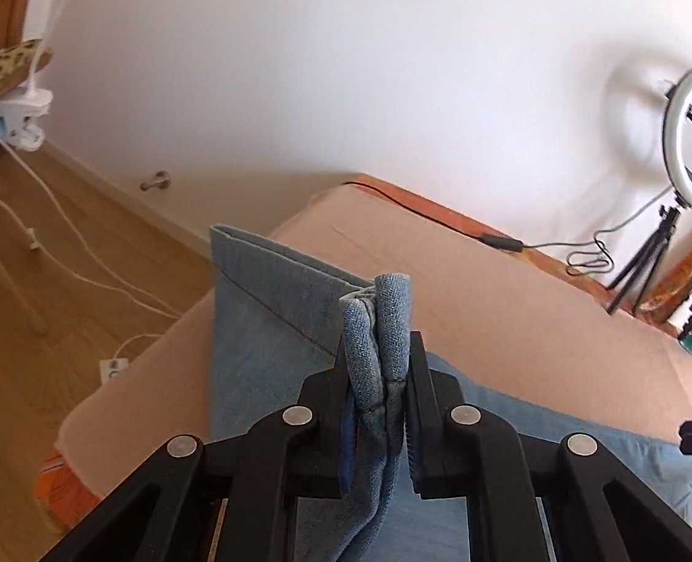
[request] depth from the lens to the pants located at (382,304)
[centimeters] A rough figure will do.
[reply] 10 cm
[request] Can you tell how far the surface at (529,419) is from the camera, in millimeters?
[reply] 299 mm
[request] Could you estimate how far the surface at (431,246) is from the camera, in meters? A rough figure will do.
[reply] 0.51 m
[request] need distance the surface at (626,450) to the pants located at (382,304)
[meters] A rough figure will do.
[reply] 0.36 m
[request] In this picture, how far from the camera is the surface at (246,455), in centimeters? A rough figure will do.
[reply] 7 cm
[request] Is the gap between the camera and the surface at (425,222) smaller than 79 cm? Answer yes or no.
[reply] yes
